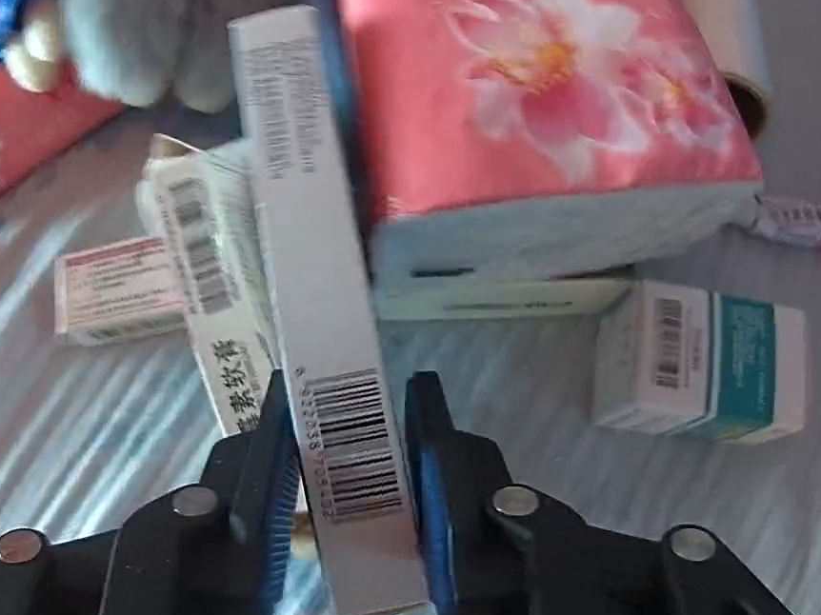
the long white box at (339, 347) how wide
=> 1.7 cm
Which one is more in the foreground, the long white box at (339, 347) or the slim carton at (225, 338)?
=> The long white box
